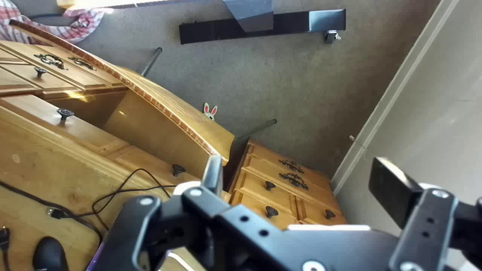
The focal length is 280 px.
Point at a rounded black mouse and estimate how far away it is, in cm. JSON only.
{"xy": [49, 254], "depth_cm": 53.3}
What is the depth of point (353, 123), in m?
1.164
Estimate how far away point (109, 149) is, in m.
0.563
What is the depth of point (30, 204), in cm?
53.5
